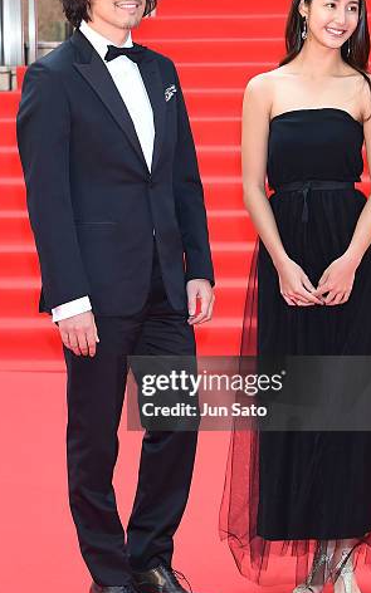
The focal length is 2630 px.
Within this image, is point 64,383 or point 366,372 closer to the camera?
point 366,372

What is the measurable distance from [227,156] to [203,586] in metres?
7.55

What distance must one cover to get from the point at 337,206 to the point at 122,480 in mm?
2500

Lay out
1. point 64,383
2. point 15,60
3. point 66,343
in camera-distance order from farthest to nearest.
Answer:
1. point 15,60
2. point 64,383
3. point 66,343

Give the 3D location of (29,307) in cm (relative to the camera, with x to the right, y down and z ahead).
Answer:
(-76, 5, 1281)

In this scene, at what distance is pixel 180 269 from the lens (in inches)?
248

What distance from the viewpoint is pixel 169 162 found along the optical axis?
20.5ft

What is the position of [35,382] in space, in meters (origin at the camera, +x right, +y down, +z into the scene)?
(-0.65, 0.38, 11.50)

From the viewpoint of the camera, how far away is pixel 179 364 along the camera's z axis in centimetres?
626

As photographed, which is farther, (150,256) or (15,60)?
(15,60)

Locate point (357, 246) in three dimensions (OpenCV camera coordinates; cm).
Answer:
(42, -12, 638)

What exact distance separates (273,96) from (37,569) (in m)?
1.50

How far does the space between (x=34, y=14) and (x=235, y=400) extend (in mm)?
9758

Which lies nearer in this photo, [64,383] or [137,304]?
[137,304]

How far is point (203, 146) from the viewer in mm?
14514

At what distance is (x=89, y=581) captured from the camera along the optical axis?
6928 millimetres

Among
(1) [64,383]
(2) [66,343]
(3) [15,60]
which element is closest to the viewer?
(2) [66,343]

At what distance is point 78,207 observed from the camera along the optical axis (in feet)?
20.1

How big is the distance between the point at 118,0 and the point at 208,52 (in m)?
9.86

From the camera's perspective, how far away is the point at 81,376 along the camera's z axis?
6185mm

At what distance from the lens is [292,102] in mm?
6502

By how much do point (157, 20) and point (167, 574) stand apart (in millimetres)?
10259

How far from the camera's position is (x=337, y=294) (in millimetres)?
6388
